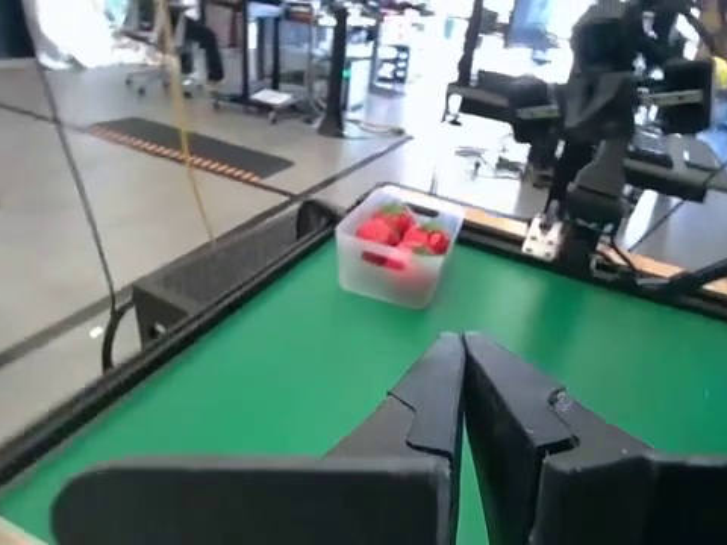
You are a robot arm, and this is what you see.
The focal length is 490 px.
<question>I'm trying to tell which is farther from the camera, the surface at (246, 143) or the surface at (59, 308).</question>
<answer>the surface at (246, 143)</answer>
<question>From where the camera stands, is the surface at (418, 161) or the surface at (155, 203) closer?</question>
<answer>the surface at (155, 203)</answer>
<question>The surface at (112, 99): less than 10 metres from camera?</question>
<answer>yes</answer>
